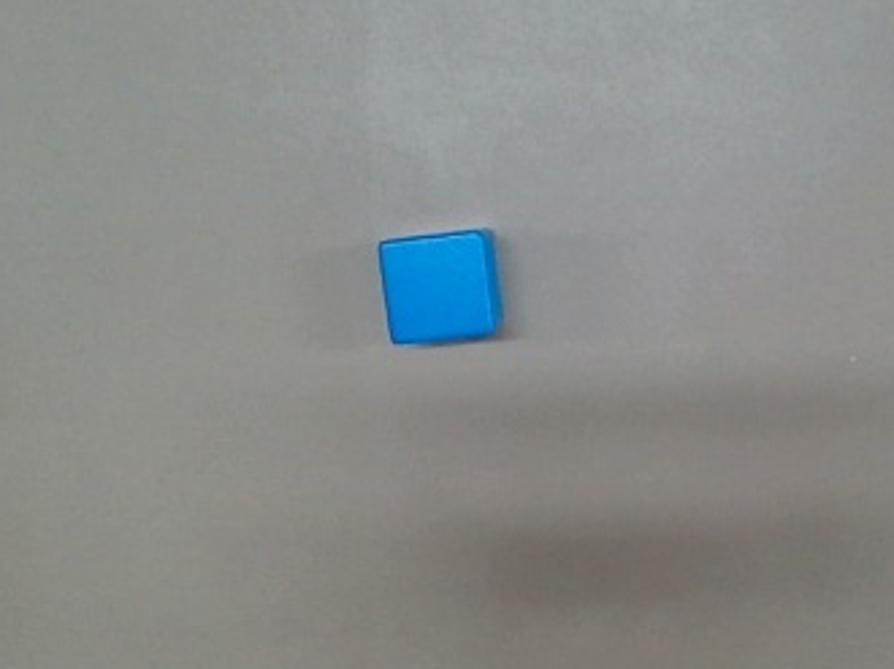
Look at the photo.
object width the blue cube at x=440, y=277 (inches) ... 2
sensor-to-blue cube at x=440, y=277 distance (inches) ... 19
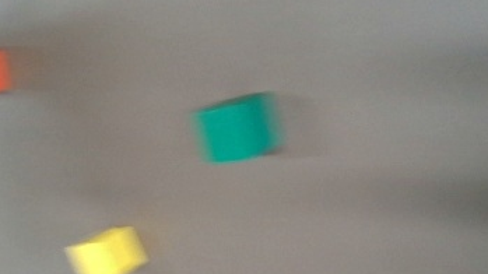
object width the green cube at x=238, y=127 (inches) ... 2
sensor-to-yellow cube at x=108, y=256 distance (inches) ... 25
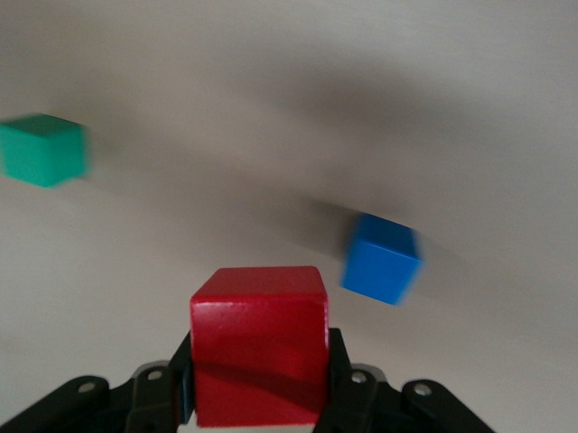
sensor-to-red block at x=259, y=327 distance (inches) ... 5
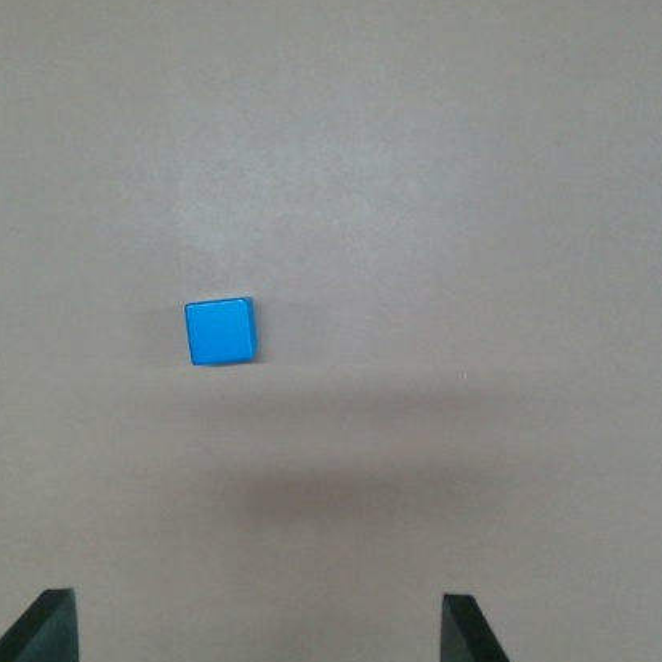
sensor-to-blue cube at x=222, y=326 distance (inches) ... 19
